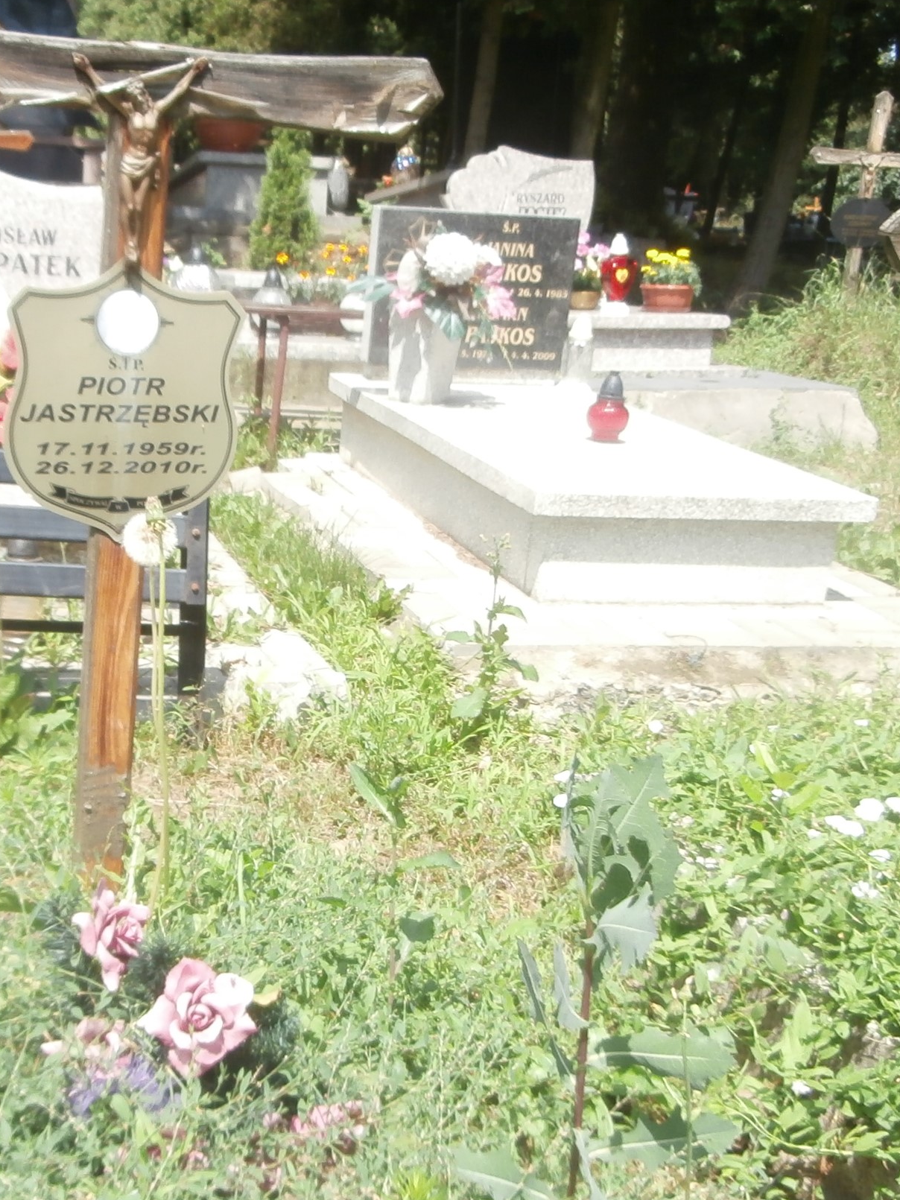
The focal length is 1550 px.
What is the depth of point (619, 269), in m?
6.375
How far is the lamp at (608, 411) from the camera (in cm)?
444.4
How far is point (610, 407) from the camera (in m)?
4.383
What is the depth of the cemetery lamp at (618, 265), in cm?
645.0
